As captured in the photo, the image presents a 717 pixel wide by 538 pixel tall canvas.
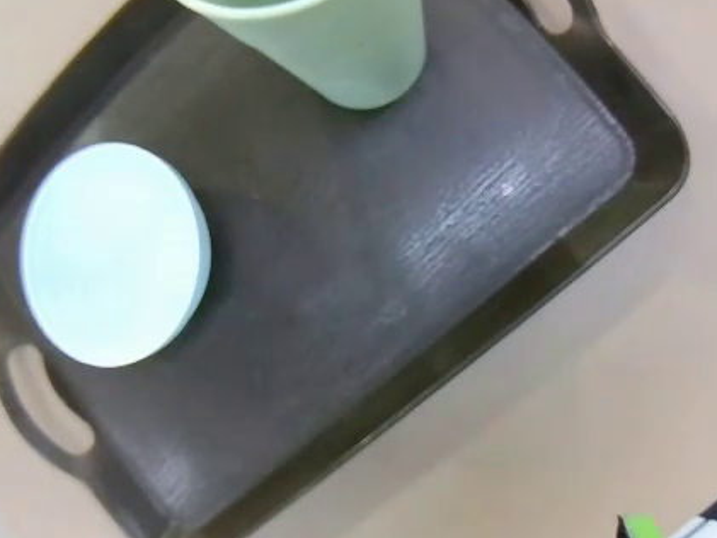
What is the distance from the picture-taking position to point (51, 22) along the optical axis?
336mm

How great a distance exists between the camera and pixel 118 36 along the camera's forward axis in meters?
0.33

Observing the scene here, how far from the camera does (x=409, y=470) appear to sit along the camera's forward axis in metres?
0.33

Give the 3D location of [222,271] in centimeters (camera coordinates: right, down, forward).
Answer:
(-7.4, 0.1, 32.9)

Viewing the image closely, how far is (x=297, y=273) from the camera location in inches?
12.91

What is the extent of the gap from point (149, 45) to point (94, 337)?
16.7 cm

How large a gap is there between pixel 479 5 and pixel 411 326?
18.1 cm

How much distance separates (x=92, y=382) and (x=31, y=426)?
2.26 inches

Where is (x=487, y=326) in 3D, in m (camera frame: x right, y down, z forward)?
(0.068, 0.030, 0.318)

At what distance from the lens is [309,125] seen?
12.81 inches

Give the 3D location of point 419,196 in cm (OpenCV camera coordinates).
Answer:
(3.2, -3.8, 32.3)

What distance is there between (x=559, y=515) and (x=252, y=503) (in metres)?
0.18

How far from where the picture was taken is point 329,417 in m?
0.33

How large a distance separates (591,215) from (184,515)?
28.7 centimetres

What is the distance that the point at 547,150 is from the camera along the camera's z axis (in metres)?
0.32

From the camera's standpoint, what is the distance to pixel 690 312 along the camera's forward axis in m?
0.32

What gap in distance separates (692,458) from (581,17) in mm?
267

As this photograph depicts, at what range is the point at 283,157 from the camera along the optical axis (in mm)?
326
